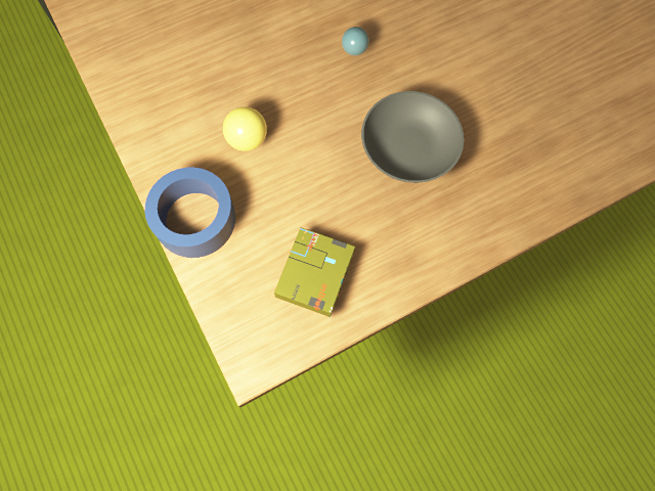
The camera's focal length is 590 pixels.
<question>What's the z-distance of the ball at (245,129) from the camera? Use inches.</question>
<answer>30.2 inches</answer>
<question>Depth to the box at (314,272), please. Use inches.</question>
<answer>29.0 inches</answer>
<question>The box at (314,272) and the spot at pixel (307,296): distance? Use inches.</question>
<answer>1.2 inches</answer>
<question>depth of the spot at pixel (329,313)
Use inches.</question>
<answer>28.7 inches</answer>
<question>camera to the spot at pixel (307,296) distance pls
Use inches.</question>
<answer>28.7 inches</answer>
